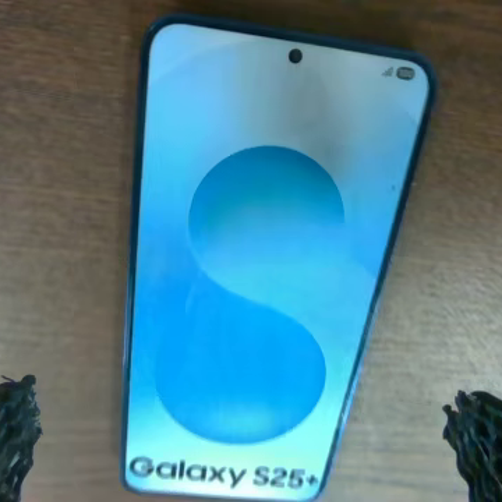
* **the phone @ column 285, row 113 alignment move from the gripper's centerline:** right 1 cm, up 5 cm
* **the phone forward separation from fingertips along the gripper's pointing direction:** 5 cm
